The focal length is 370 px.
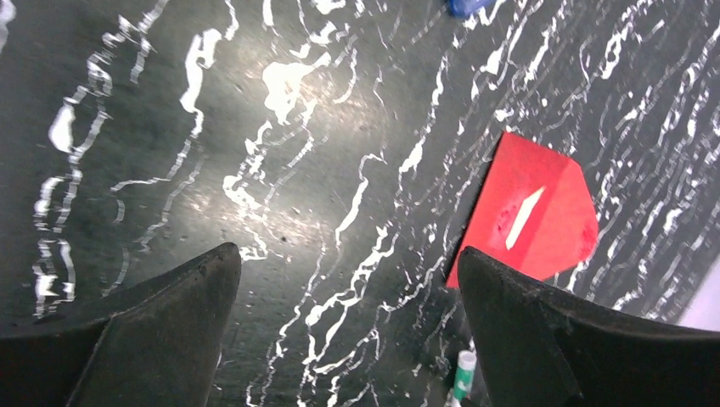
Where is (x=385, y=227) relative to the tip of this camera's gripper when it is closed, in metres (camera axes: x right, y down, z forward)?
(0.031, 0.001, 0.177)

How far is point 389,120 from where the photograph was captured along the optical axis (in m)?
0.293

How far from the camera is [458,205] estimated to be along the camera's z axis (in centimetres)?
35.3

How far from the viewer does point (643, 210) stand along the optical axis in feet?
1.642

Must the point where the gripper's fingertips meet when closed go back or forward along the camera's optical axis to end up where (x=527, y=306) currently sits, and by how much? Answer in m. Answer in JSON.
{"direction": "back", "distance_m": 0.059}

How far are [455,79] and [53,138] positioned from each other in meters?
0.283

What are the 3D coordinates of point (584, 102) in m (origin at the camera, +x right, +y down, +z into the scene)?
(0.242, -0.110, 0.380)

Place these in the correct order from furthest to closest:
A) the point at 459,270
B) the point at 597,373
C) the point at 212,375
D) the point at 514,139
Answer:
1. the point at 514,139
2. the point at 459,270
3. the point at 212,375
4. the point at 597,373

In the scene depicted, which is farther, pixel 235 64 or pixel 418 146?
pixel 418 146

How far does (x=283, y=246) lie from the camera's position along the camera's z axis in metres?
0.291

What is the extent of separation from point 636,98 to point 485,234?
246 mm

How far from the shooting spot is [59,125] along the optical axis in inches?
8.14

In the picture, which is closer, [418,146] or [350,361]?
[418,146]

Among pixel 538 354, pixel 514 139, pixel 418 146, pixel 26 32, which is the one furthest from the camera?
pixel 514 139

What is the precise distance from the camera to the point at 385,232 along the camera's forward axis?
32.7 centimetres

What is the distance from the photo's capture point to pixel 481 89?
0.320 meters

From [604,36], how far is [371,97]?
0.867ft

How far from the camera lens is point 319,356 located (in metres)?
0.344

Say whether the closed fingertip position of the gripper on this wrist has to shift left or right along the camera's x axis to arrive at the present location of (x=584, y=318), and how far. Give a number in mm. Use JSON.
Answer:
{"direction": "right", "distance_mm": 50}

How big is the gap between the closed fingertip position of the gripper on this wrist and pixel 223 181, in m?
0.142

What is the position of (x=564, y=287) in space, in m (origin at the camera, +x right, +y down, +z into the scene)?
(0.278, 0.107, 0.481)

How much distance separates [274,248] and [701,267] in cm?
77.6

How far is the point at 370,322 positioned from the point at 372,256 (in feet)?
0.237

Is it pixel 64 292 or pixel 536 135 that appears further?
pixel 536 135

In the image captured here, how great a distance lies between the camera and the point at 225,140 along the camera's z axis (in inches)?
9.71

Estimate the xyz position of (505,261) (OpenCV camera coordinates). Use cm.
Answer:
(17.0, 6.1, 40.8)
